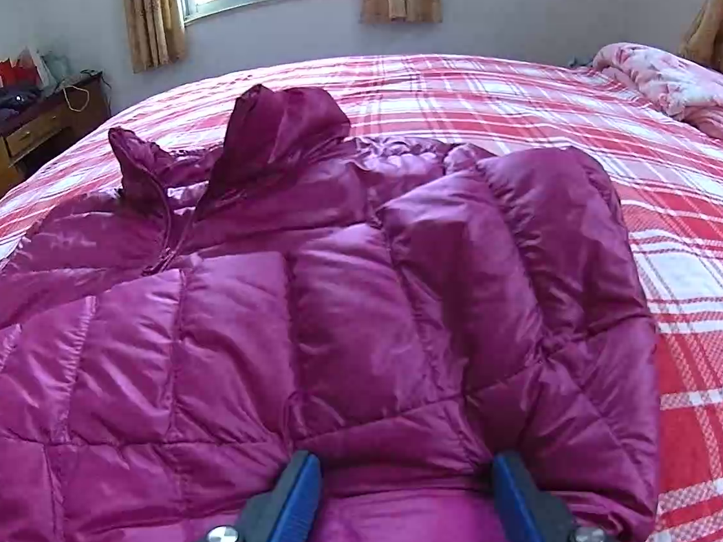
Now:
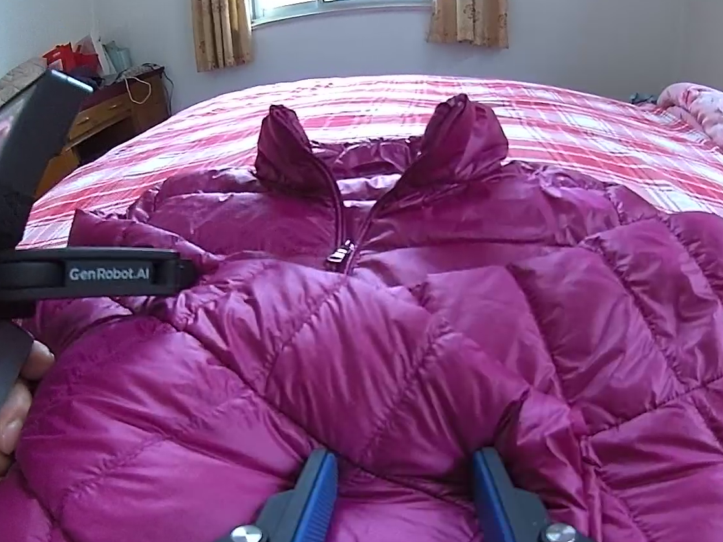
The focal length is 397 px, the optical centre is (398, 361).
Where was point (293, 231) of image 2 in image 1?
[125, 246]
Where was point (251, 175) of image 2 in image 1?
[114, 193]
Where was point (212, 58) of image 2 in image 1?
[147, 58]
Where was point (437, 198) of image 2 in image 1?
[254, 192]
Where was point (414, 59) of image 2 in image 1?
[347, 41]
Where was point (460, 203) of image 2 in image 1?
[268, 194]
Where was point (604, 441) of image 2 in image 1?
[321, 446]
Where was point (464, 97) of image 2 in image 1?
[259, 87]
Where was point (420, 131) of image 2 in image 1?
hidden
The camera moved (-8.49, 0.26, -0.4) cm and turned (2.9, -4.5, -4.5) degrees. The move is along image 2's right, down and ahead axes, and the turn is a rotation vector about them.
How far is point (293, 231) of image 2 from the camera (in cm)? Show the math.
Match in image 1: (125, 246)
Lens distortion: too large to triangulate
Depth by eye ≈ 21.6 cm
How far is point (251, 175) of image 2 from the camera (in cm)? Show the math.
Match in image 1: (114, 193)
Lens distortion: too large to triangulate
Depth by eye ≈ 26.2 cm
